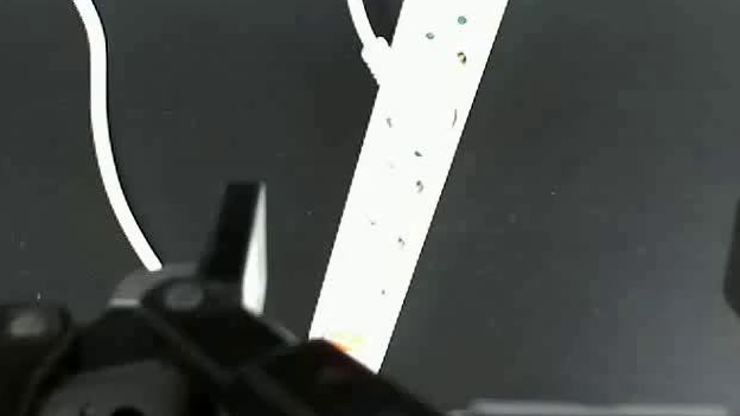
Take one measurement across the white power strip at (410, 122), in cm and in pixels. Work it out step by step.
Physical span ≈ 5.2 cm
Edges: (372, 110), (459, 139)
Apparent span = √((459 - 372)² + (139 - 110)²) = 92 px
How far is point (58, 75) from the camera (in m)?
0.548
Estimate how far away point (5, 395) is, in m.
0.094
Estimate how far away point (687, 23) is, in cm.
45.1
